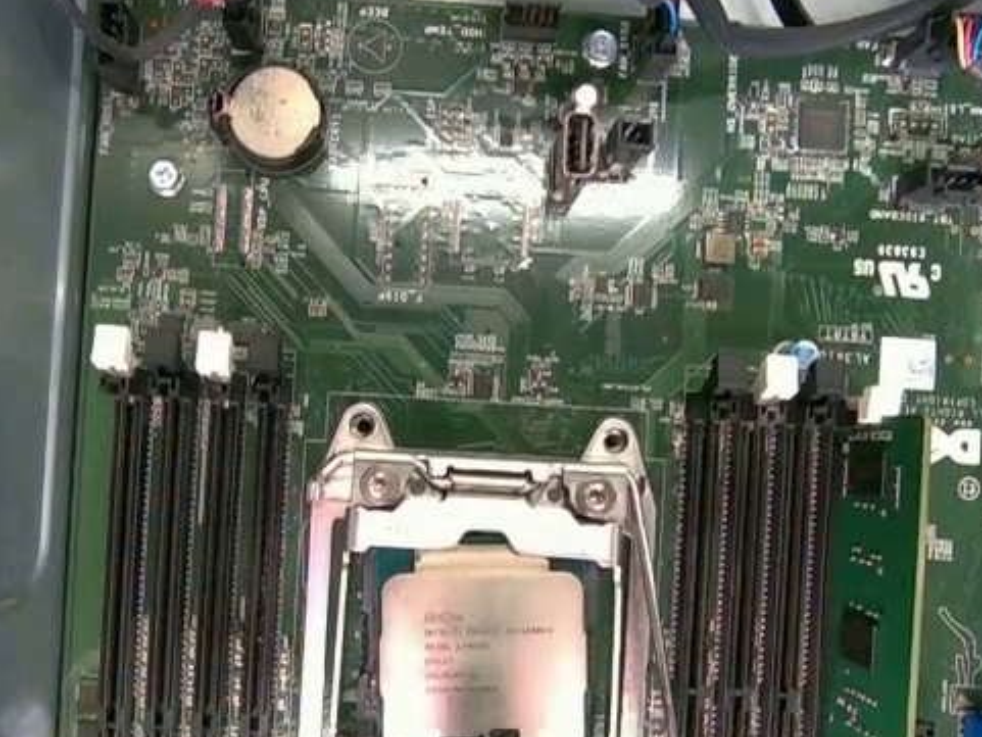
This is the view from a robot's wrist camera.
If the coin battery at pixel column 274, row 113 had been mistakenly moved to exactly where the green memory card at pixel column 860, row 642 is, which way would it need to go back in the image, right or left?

left

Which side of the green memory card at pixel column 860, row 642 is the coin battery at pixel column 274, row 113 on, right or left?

left

